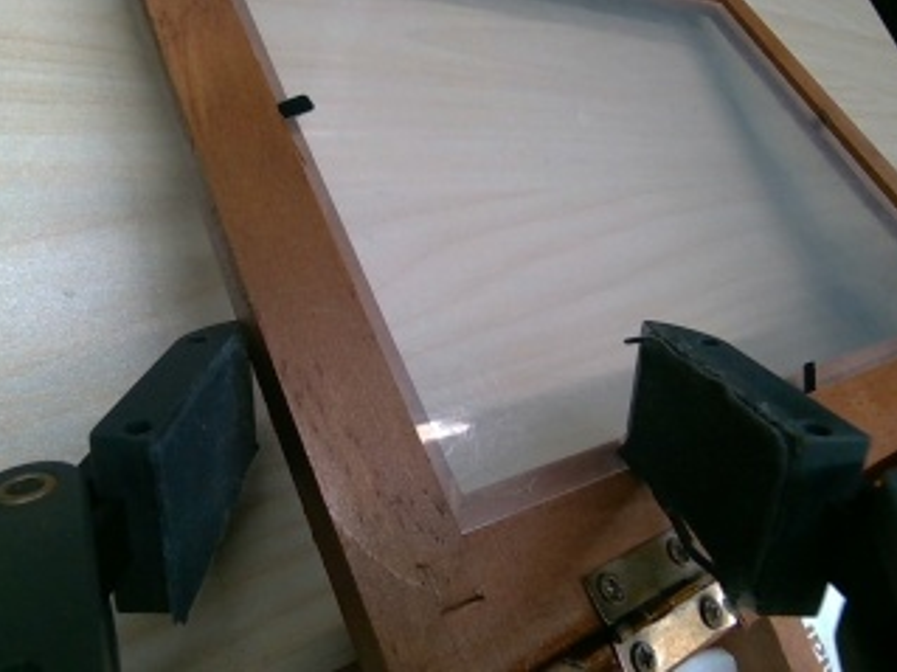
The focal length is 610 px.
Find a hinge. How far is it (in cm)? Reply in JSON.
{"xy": [659, 603], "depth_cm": 8.6}
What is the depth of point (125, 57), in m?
0.136
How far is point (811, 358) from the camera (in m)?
0.221
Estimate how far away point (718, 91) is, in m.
0.265
